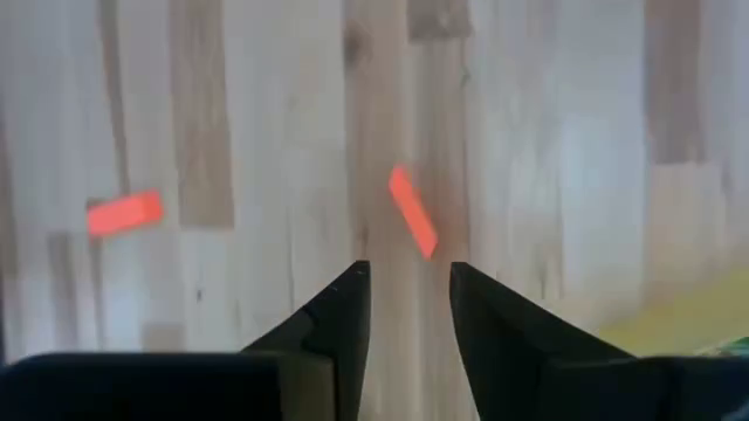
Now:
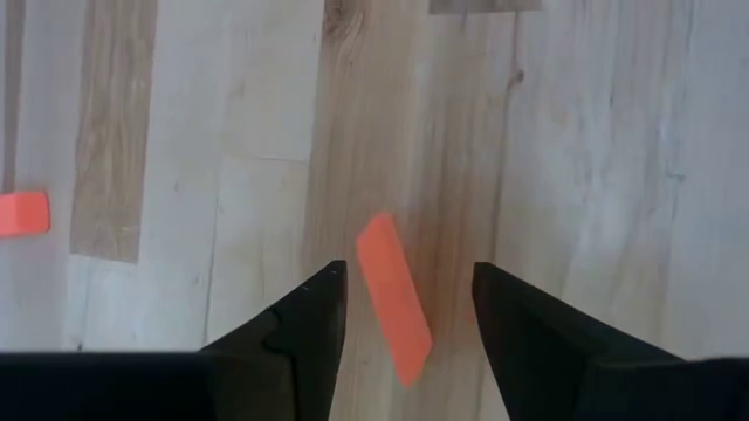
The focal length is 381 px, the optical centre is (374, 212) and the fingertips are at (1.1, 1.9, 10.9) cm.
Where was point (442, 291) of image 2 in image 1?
[440, 212]
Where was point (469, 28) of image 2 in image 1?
[435, 51]
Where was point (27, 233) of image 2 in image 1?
[148, 221]
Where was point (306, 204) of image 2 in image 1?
[348, 169]
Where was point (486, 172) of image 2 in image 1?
[455, 140]
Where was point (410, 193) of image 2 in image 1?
[412, 154]
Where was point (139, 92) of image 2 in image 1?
[220, 115]
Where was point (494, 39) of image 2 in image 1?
[449, 56]
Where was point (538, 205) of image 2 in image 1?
[488, 156]
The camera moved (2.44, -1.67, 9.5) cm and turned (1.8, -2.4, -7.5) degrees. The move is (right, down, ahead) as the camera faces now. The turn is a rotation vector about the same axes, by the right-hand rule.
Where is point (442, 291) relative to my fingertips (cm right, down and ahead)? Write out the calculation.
Same point in image 1: (440, 212)
Lens distortion: small
Corrected for the turn = (440, 212) rotated by (-1.8, 2.4, 7.5) degrees = (455, 234)
Shift in y = 234 − 291 = -57 px
Pixels from centre = 234 − 212 = 22 px
Depth = (focal length × move down − pixels from centre × move ahead) ÷ shift = (381 × (-1.67) − 22 × 9.5) ÷ (-57) = (-636.27 − 209) ÷ (-57) = -845.27 ÷ (-57) = 14.8 cm
Right of the camera = (x − centre x) × depth ÷ focal length = (442 − 374) × 14.8 ÷ 381 = 2.6 cm
Down from the camera = (y − centre y) × depth ÷ focal length = (291 − 212) × 14.8 ÷ 381 = 3.1 cm
From the fingertips = (right, down, depth) − fingertips = (2.6, 3.1, 14.8) − (1.1, 1.9, 10.9) = (1.5, 1.2, 3.9) cm
Between the fingers? no
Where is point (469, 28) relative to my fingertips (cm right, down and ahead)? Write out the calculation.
Same point in image 1: (435, 51)
Lens distortion: small
Corrected for the turn = (435, 51) rotated by (-1.8, 2.4, 7.5) degrees = (470, 74)
Shift in y = 74 − 28 = 46 px
Pixels from centre = 74 − 212 = -138 px
Depth = (focal length × move down − pixels from centre × move ahead) ÷ shift = (381 × (-1.67) − (-138) × 9.5) ÷ 46 = (-636.27 − (-1311)) ÷ 46 = 674.73 ÷ 46 = 14.7 cm
Right of the camera = (x − centre x) × depth ÷ focal length = (469 − 374) × 14.7 ÷ 381 = 3.7 cm
Down from the camera = (y − centre y) × depth ÷ focal length = (28 − 212) × 14.7 ÷ 381 = -7.1 cm
From the fingertips = (right, down, depth) − fingertips = (3.7, -7.1, 14.7) − (1.1, 1.9, 10.9) = (2.6, -9.0, 3.8) cm
Between the fingers? no
